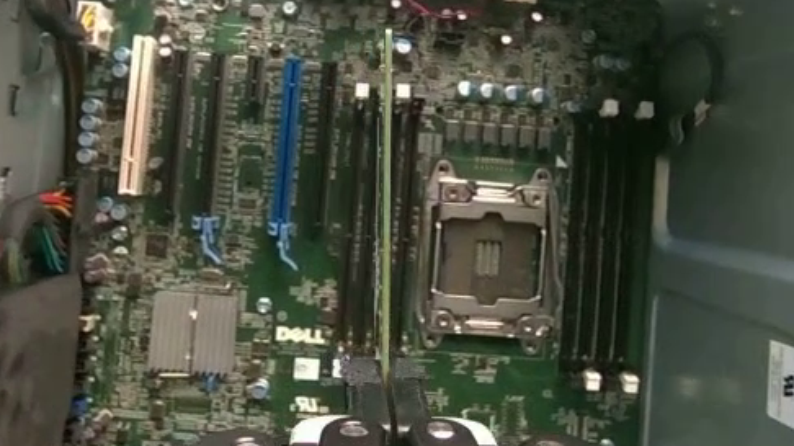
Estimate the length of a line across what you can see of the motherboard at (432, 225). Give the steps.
Actual size ≈ 30.7 cm
Opposite edges: (96, 231), (646, 222)
Apparent size = √((646 - 96)² + (231 - 222)²) = 550 px
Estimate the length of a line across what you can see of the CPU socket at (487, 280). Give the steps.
Actual size ≈ 8.4 cm
Opposite edges: (483, 335), (495, 182)
Apparent size = √((495 - 483)² + (335 - 182)²) = 153 px
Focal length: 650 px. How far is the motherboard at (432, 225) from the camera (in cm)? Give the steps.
Depth = focal length × actual size / apparent size = 650 × 30.7 / 550 = 36.3 cm
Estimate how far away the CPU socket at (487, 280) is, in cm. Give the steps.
Depth = focal length × actual size / apparent size = 650 × 8.4 / 153 = 35.7 cm
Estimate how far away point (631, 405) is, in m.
0.356
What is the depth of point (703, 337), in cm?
30.6
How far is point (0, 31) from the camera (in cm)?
28.2
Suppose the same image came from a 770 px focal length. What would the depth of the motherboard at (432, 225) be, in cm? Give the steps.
Depth = focal length × actual size / apparent size = 770 × 30.7 / 550 = 43.0 cm
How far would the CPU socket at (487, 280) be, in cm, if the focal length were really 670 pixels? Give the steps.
Depth = focal length × actual size / apparent size = 670 × 8.4 / 153 = 36.8 cm
